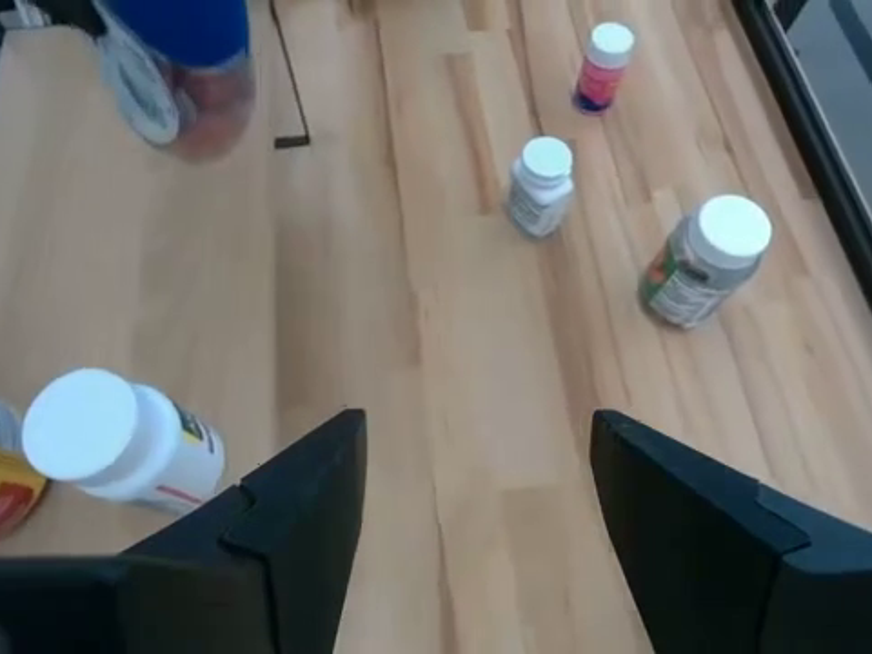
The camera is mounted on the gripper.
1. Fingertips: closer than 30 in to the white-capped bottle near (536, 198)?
yes
